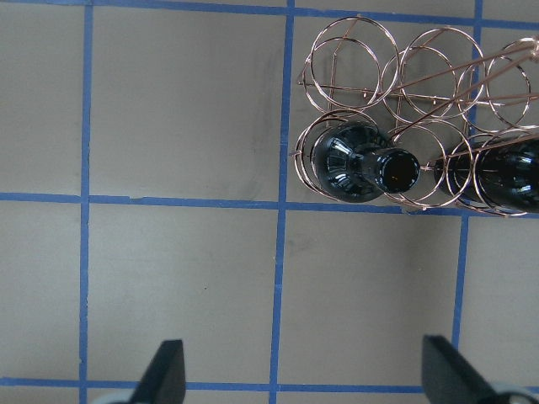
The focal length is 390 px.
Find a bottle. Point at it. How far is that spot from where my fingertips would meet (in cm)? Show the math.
Where the fingertips would meet: at (300, 343), depth ~ 16.0 cm
Bottle: at (358, 164), depth ~ 30.0 cm
Forward = object depth - fingertip depth = 30.0 - 16.0 = 14.0 cm
Right of the fingertips ~ 5.5 cm
Down from the fingertips ~ -8.6 cm
Total distance = sqrt(forward**2 + right**2 + down**2) = sqrt(14.0**2 + 5.5**2 + (-8.6)**2) = 17.3 cm
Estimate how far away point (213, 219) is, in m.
0.491
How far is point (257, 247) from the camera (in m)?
0.496
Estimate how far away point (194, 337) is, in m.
0.501
